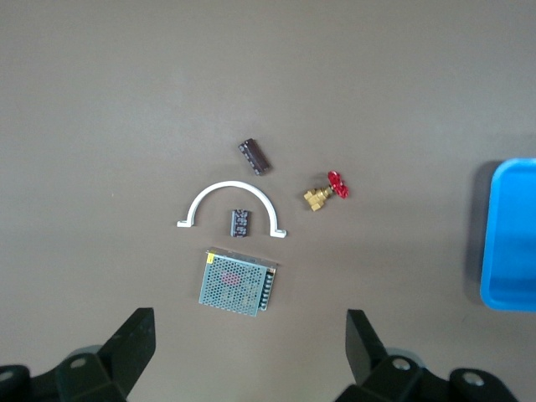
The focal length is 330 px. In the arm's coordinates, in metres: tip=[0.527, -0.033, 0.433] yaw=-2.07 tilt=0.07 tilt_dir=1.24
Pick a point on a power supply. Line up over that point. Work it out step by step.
Power supply: pixel (239, 282)
Going straight down, the gripper lands at: (282, 214)
Error right in the image ≈ -0.078 m
Error up in the image ≈ -0.120 m
Image right, in the arm's axes = (cos(yaw), sin(yaw)) = (cos(-2.07), sin(-2.07)) = (-0.479, -0.878)
Image up, in the arm's axes = (-sin(yaw), cos(yaw)) = (0.878, -0.479)
Move = error right * image right + error up * image up = -0.078 * (-0.479, -0.878) + (-0.120) * (0.878, -0.479) = (-0.068, 0.126) m
Goal = tip + move = (0.527, -0.033) + (-0.068, 0.126) = (0.459, 0.093) m
Distance to move = sqrt((-0.068)^2 + 0.126^2) = 0.143 m
Lined up already (within 0.02 m)? 0.143 >= 0.02, so no
